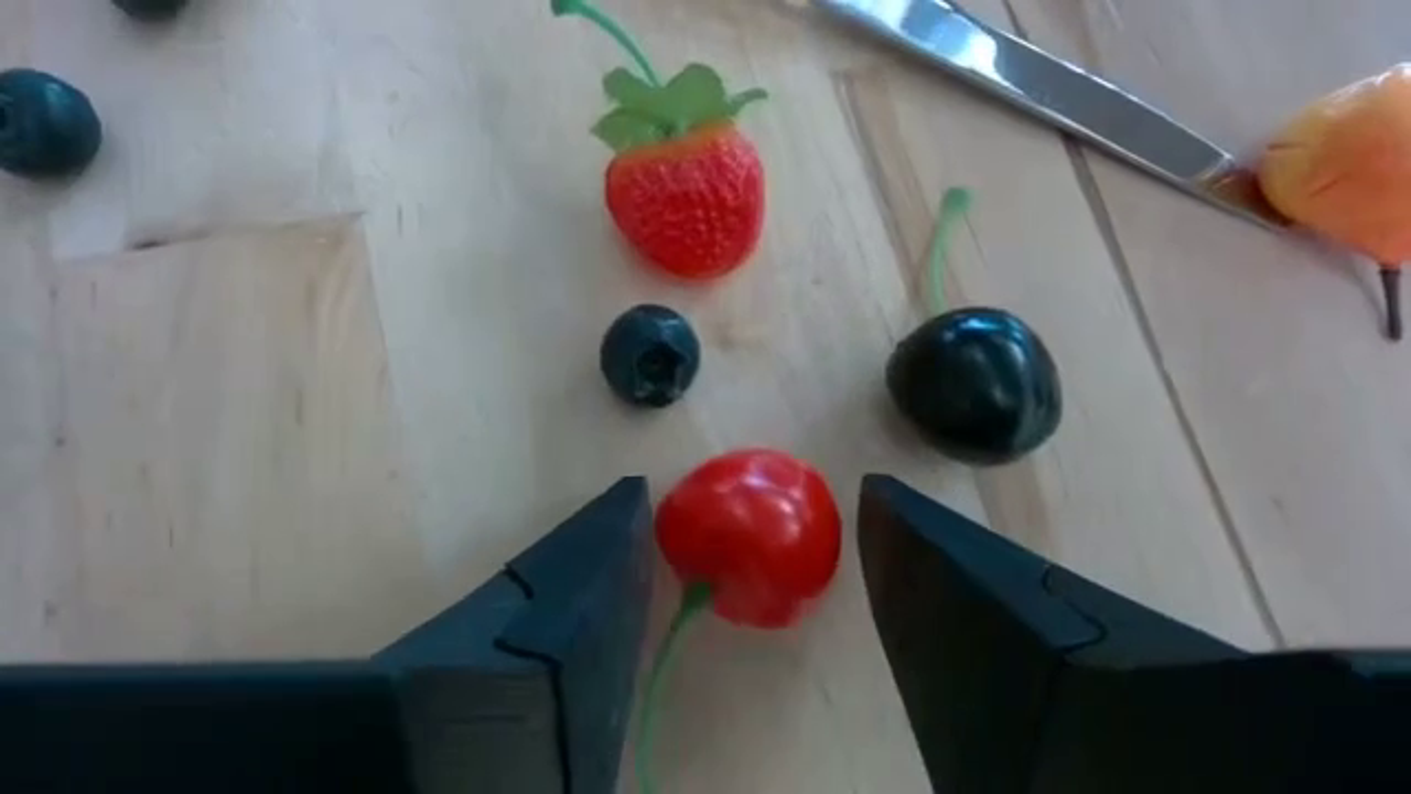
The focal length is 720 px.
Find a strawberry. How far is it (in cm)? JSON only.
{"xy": [686, 190], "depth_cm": 10.7}
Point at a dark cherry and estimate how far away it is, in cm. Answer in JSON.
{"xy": [975, 382], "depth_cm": 10.4}
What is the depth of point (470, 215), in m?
0.116
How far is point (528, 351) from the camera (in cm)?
11.2
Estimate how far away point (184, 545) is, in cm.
9.8
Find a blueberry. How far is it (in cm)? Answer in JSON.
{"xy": [651, 353], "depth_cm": 10.6}
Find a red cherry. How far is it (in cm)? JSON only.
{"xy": [752, 537], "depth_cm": 9.6}
